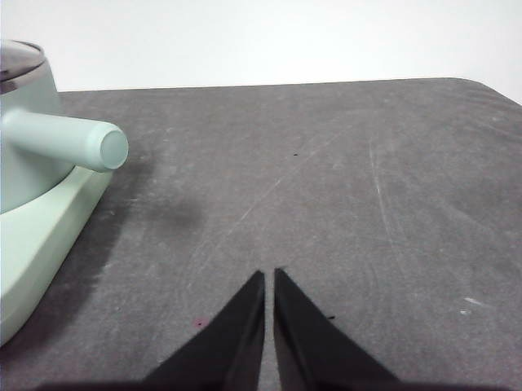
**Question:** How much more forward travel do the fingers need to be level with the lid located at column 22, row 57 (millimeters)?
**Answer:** 187

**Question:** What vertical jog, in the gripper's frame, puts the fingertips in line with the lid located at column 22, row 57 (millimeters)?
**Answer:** 68 up

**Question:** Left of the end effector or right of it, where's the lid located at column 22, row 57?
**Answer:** left

